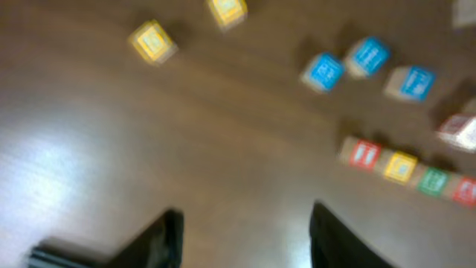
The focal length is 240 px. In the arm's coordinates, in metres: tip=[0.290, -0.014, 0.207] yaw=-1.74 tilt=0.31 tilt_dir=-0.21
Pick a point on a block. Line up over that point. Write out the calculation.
Block: at (410, 82)
Going straight down, the gripper lands at: (235, 135)
Gap right in the image ≈ 0.202 m
Gap up in the image ≈ 0.069 m
Image right, in the arm's axes = (cos(yaw), sin(yaw)) = (cos(-1.74), sin(-1.74)) = (-0.168, -0.986)
Image up, in the arm's axes = (-sin(yaw), cos(yaw)) = (0.986, -0.168)
Move = gap right × image right + gap up × image up = 0.202 × (-0.168, -0.986) + 0.069 × (0.986, -0.168) = (0.034, -0.211) m
Goal = tip + move = (0.290, -0.014) + (0.034, -0.211) = (0.324, -0.225) m
Length of the move = √(0.034² + (-0.211)²) = 0.214 m
Lined up already (within 0.02 m)? 0.214 ≥ 0.02, so no
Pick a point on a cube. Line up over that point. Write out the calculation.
Cube: at (321, 75)
Going straight down, the gripper lands at: (235, 135)
Gap right in the image ≈ 0.098 m
Gap up in the image ≈ 0.075 m
Image right, in the arm's axes = (cos(yaw), sin(yaw)) = (cos(-1.74), sin(-1.74)) = (-0.168, -0.986)
Image up, in the arm's axes = (-sin(yaw), cos(yaw)) = (0.986, -0.168)
Move = gap right × image right + gap up × image up = 0.098 × (-0.168, -0.986) + 0.075 × (0.986, -0.168) = (0.057, -0.109) m
Goal = tip + move = (0.290, -0.014) + (0.057, -0.109) = (0.347, -0.123) m
Length of the move = √(0.057² + (-0.109)²) = 0.123 m
Lined up already (within 0.02 m)? 0.123 ≥ 0.02, so no
